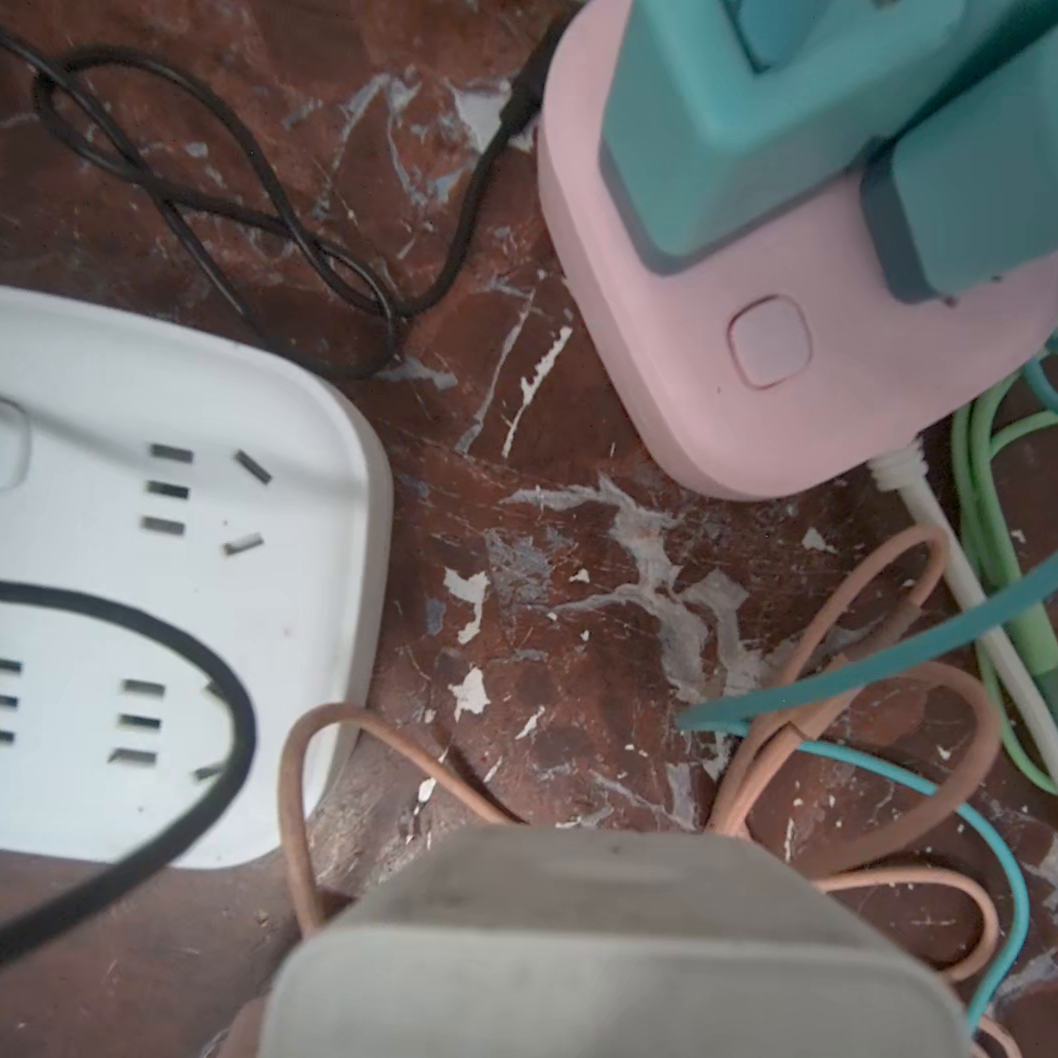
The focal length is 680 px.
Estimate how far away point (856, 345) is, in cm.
13.8
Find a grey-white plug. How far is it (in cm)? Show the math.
Pixel: (614, 1037)
Opposite edges: (266, 1012), (962, 1012)
Apparent size = 962 - 266 = 696 px
True size ≈ 5.5 cm
Depth = focal length * true size / apparent size = 680 * 5.5 / 696 = 5.4 cm
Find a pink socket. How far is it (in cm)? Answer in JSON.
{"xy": [801, 342], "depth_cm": 13.6}
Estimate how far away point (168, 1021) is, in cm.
16.8
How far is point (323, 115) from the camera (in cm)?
14.8
